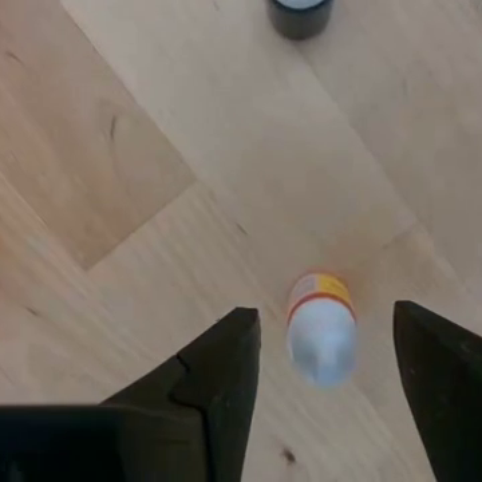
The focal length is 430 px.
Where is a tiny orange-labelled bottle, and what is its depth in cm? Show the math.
Pixel: (322, 326)
Endpoints: (288, 328), (356, 328)
Size in the image = 356 - 288 = 68 px
Real size ≈ 1.7 cm
Depth = focal length · real size / size in the image = 430 · 1.7 / 68 = 10.8 cm
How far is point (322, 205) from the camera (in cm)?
13.2
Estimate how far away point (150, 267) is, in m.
0.136
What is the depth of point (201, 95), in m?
0.127
